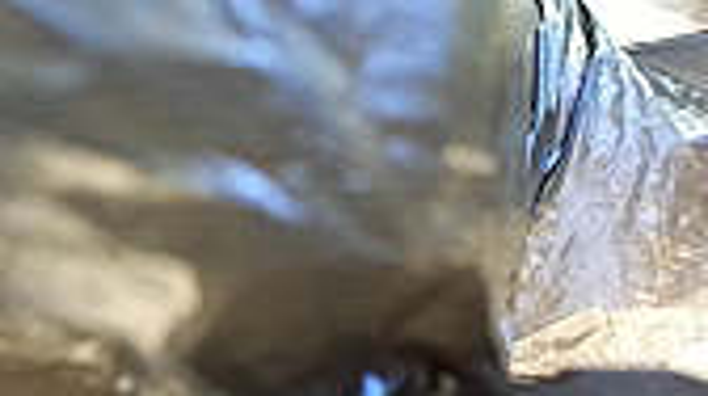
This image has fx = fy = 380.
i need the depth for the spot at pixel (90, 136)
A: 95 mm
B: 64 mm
A
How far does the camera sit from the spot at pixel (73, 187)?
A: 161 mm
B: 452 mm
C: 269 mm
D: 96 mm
D
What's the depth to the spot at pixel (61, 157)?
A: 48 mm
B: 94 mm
B
